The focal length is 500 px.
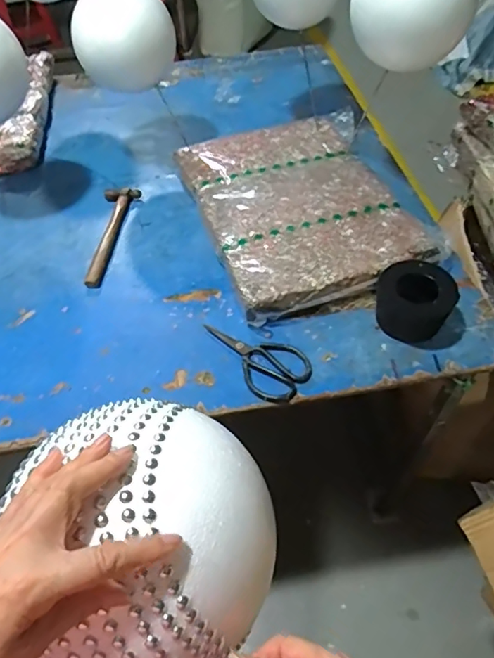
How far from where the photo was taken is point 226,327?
83.7 cm

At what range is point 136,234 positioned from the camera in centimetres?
100.4

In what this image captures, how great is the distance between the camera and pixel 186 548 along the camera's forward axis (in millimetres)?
290

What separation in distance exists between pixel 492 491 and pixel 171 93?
1.272 m

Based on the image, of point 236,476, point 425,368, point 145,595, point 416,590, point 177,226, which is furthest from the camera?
point 416,590

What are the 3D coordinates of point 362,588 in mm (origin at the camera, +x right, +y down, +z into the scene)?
(286, 647, 1248)

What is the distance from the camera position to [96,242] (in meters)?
0.993

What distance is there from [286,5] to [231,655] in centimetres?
110.3

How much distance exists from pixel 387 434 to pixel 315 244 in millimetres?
640

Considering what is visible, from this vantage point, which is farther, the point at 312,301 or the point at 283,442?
the point at 283,442

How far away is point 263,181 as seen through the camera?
1015 mm

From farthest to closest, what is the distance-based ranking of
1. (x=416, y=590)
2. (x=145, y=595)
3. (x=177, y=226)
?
(x=416, y=590), (x=177, y=226), (x=145, y=595)

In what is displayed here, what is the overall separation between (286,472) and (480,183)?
81.5 centimetres

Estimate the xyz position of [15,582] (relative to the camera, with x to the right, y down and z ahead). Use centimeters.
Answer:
(-10.9, 12.0, 23.8)

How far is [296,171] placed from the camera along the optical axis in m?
1.035

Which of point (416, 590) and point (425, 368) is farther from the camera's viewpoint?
point (416, 590)

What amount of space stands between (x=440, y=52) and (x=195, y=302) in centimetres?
60.1

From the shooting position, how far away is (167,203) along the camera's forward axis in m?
1.078

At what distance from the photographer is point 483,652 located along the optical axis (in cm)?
112.1

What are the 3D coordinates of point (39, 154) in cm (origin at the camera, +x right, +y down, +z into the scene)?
(-50.1, -42.1, 120.7)

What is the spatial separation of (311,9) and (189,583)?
1.111 meters

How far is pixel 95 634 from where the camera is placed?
0.277 m

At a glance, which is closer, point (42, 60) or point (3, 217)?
point (3, 217)
